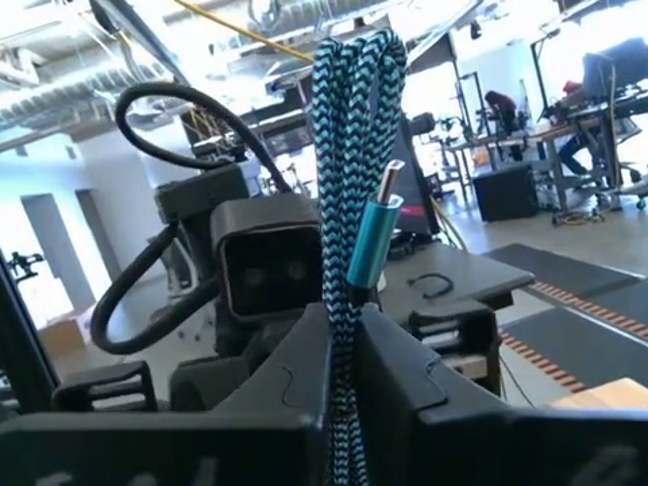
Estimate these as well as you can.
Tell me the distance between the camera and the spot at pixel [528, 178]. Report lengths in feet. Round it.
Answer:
About 16ft.
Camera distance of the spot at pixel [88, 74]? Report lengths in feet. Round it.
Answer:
About 13ft.
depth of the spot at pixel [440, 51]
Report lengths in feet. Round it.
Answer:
About 18ft.
